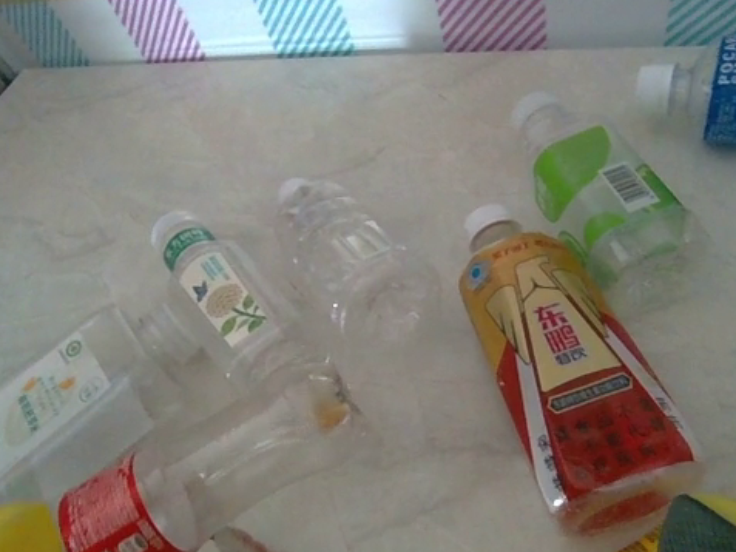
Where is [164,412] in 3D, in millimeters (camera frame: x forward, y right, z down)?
(387, -133, 89)

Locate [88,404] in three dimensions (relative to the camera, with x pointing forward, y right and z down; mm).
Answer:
(348, -164, 76)

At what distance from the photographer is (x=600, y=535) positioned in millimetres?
284

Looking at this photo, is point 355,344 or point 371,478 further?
point 355,344

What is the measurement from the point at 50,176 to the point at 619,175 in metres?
0.526

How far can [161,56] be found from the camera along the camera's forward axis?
66.7cm

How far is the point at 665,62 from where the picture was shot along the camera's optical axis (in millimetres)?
456

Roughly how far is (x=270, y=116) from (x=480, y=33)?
195mm

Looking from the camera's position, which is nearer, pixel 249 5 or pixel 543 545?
pixel 543 545

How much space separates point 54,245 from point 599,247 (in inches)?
17.75

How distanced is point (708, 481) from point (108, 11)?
67.6 cm

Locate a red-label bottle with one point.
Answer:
[173, 494]

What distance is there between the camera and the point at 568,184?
0.344 m

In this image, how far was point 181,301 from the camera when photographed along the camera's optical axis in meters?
0.378

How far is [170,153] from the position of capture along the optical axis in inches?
22.19

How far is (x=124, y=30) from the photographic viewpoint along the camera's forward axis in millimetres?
654

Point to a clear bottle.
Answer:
(358,255)

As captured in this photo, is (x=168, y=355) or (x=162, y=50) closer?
(x=168, y=355)

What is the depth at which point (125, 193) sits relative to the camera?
546mm
